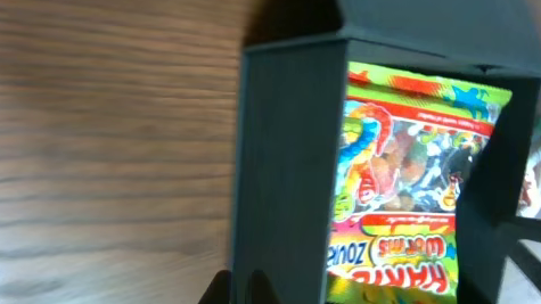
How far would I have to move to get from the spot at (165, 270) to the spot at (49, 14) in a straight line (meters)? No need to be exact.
Close to 0.15 meters.
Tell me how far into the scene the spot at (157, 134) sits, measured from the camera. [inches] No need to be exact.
Looks like 8 inches.
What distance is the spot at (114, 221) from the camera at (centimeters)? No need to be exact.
About 19 centimeters from the camera.
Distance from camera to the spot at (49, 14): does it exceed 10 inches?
no
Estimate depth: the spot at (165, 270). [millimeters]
It's about 212 millimeters away.
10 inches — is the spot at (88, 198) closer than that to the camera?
yes
